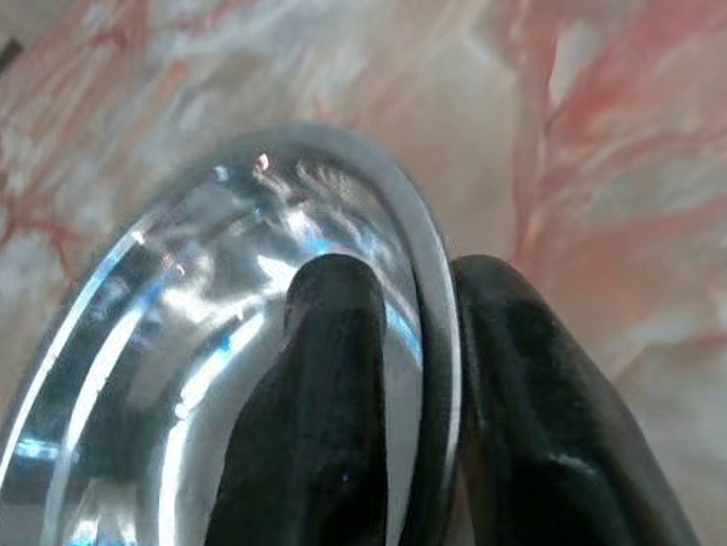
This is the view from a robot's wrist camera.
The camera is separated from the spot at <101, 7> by 52.7 cm.
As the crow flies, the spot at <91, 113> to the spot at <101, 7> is 18.0 cm.
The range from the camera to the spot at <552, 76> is 17.0 cm.
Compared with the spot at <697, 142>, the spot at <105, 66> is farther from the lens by 30.6 cm.
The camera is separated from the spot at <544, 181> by 15.6 cm.
